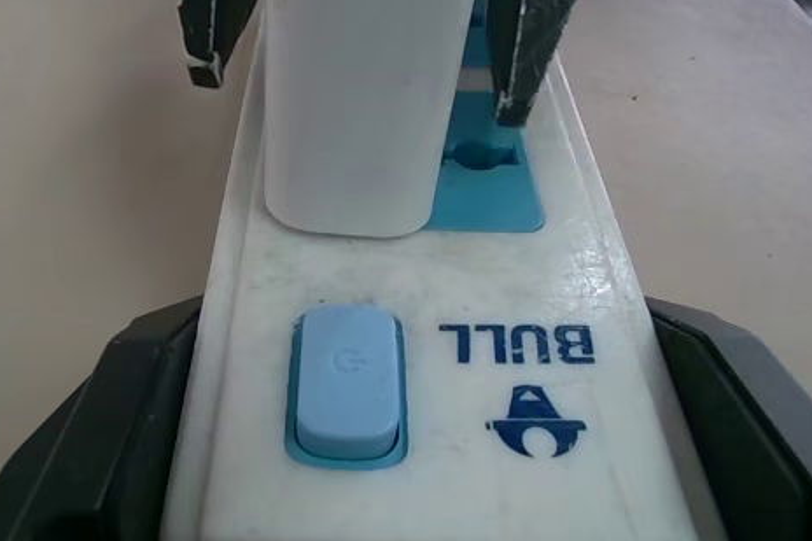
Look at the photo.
What is the true length of the blue switch, not its size in pixels? Measure in centimeters. Digits only. 1.9
How wide is the blue switch from the gripper's point of view? Measure in centimeters. Digits only. 1.3
